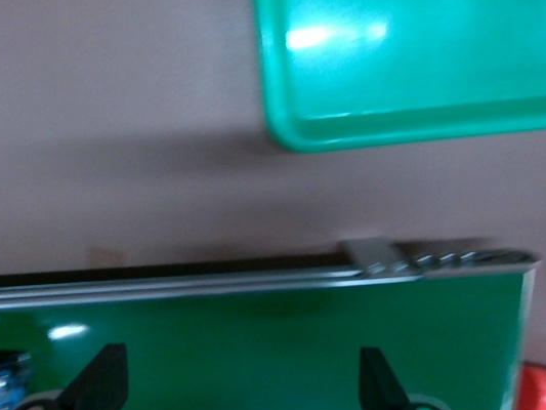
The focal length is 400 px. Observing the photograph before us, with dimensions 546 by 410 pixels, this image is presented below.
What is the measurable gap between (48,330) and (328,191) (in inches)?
8.44

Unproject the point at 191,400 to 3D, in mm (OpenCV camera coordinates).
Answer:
(-56, 134, 268)

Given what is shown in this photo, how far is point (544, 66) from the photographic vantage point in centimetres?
28.2

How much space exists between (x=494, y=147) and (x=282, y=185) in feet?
0.53

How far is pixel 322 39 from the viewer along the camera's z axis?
10.81 inches

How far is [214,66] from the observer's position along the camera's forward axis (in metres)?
0.28

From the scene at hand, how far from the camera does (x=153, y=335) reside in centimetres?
25.4

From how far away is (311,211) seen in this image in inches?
12.11

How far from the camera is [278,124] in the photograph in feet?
0.88

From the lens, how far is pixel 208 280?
0.26 meters

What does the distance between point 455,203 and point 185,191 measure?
20.9cm

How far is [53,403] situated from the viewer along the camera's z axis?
110 mm

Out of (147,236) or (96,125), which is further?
(147,236)

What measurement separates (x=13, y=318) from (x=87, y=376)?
167 millimetres

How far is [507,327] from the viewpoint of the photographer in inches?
10.43

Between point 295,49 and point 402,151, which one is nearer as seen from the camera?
point 295,49

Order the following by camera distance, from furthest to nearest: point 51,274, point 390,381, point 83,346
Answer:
point 51,274
point 83,346
point 390,381

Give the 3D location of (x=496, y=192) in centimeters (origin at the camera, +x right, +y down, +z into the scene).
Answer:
(17.3, -1.0, 30.6)

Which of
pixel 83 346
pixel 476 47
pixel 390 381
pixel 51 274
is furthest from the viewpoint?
pixel 51 274

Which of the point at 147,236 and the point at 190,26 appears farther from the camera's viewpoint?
the point at 147,236

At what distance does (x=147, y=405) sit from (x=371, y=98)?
266 millimetres

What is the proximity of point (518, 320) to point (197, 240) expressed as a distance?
0.777 feet

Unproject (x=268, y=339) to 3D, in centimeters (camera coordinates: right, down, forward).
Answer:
(-0.3, 8.8, 25.7)
